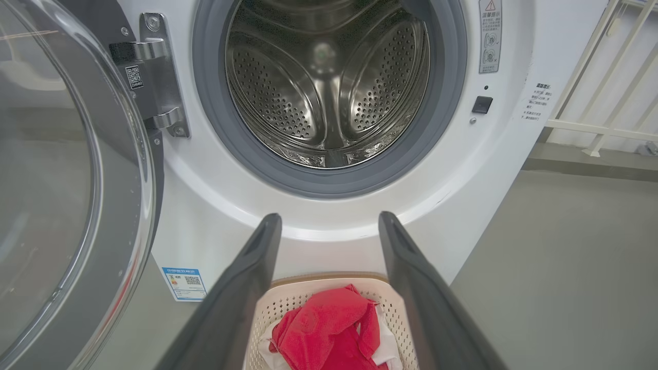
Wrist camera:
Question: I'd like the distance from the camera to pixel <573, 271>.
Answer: Around 0.820 m

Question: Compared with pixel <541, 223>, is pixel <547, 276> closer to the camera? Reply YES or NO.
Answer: YES

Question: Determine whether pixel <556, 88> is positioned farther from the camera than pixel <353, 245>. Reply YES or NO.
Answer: NO

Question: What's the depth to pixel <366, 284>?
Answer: Around 0.504 m

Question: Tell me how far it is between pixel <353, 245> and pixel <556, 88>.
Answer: Around 0.368 m

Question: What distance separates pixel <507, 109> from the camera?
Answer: Around 0.318 m

